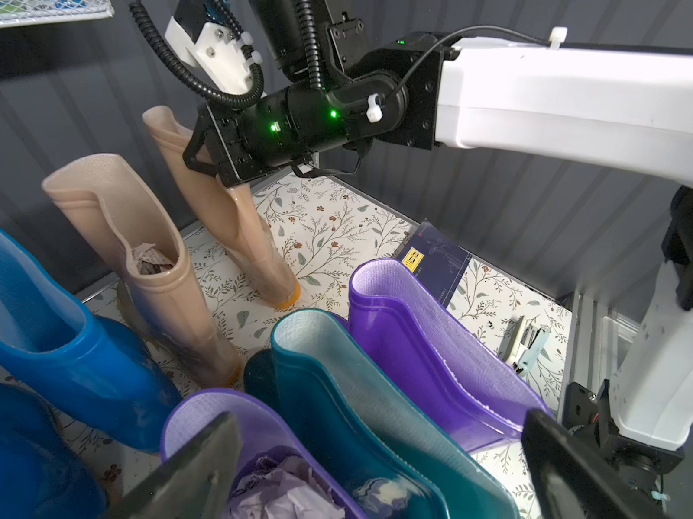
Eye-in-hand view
Could you work out how far sideways the hand must move to line up with the beige boot at (270, 278)?
1) right 16 centimeters
2) left 16 centimeters
2
